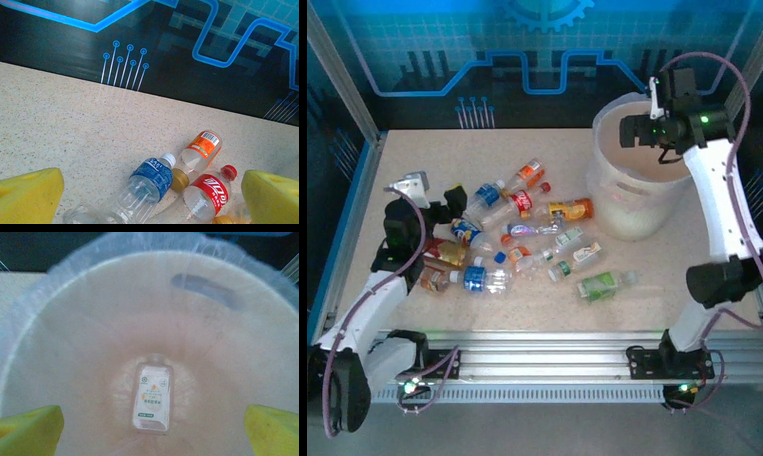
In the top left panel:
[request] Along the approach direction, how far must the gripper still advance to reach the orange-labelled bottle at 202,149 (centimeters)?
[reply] ~23 cm.
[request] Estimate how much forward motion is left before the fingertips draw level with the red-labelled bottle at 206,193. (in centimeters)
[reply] ~13 cm.
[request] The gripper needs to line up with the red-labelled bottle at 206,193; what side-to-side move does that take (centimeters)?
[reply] Right 9 cm.
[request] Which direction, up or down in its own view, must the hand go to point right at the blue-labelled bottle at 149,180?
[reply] Down.
